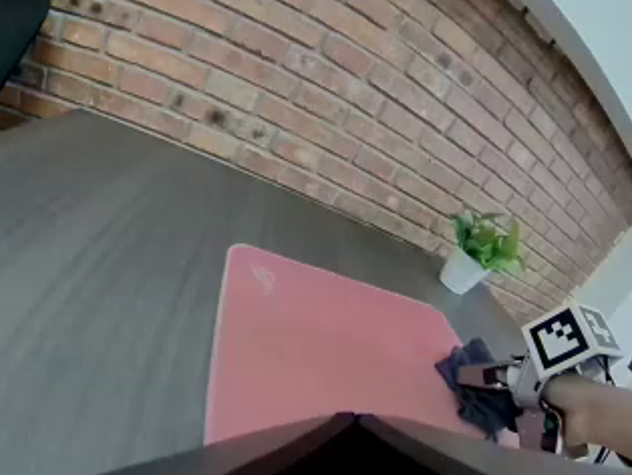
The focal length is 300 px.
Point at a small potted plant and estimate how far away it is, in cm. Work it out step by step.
Location: (486, 246)
Opposite edges: (451, 253), (520, 253)
Size in the image = 520 - 451 = 69 px
Real size ≈ 16.2 cm
Depth = focal length · real size / size in the image = 300 · 16.2 / 69 = 70.4 cm
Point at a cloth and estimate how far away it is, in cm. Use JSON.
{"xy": [492, 409], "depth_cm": 35.5}
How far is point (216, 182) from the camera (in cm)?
53.3
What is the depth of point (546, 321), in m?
0.293
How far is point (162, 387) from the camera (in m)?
0.198
